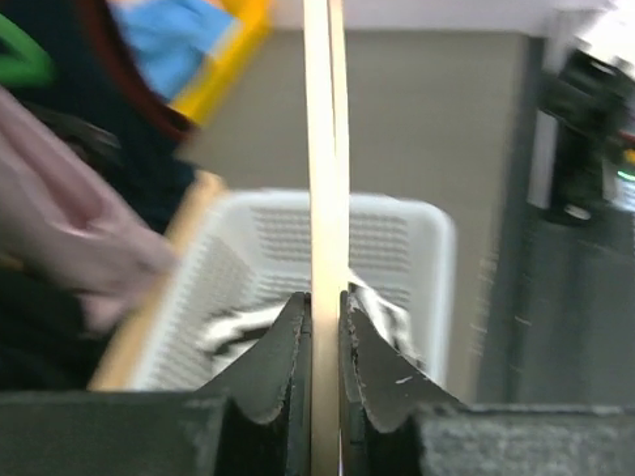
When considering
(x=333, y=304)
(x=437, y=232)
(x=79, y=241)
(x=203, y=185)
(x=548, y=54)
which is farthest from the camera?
(x=548, y=54)

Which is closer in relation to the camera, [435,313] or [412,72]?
[435,313]

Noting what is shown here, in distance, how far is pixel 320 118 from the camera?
130 millimetres

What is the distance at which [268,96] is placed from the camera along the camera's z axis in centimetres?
81.8

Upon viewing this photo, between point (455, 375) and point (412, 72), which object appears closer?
point (455, 375)

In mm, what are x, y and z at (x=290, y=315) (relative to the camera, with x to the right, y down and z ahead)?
(-6, 19, 122)

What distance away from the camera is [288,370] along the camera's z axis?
0.089m

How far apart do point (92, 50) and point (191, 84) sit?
33.3 cm

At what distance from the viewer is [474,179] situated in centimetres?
64.7

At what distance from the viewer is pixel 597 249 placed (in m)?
0.551

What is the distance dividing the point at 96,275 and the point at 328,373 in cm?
43.9

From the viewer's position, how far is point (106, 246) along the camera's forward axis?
1.404 ft

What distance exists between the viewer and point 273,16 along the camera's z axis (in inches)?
37.12

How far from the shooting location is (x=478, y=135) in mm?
688

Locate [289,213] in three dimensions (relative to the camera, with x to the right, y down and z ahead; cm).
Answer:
(-3.0, -2.6, 55.5)

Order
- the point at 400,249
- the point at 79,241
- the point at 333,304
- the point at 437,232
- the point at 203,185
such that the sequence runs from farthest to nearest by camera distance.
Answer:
1. the point at 203,185
2. the point at 400,249
3. the point at 437,232
4. the point at 79,241
5. the point at 333,304

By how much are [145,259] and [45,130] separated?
0.164m

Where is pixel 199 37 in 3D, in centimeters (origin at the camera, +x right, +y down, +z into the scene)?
(-19.1, -32.3, 82.3)

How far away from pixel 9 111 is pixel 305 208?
11.36 inches

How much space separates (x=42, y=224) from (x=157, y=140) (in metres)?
0.190

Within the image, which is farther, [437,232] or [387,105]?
[387,105]

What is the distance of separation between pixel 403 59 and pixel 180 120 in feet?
1.334

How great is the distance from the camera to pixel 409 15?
85.1 cm
